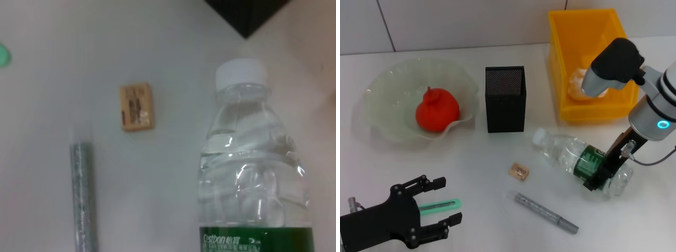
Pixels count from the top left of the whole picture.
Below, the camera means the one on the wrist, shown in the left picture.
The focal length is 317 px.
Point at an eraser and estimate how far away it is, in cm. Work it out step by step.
Pixel: (137, 106)
Endpoints: (135, 84), (138, 131)
Size in pixels = sqrt((138 - 135)^2 + (131 - 84)^2) = 47 px
Physical size: about 3.3 cm
Depth = focal length * physical size / size in pixels = 317 * 3.3 / 47 = 22.3 cm
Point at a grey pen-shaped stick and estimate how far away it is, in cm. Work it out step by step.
Pixel: (84, 195)
Endpoints: (72, 186), (93, 186)
Size in pixels = 93 - 72 = 21 px
Physical size: about 1.5 cm
Depth = focal length * physical size / size in pixels = 317 * 1.5 / 21 = 22.6 cm
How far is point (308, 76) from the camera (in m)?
0.22
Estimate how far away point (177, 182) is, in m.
0.22
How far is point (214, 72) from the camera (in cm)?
23.0
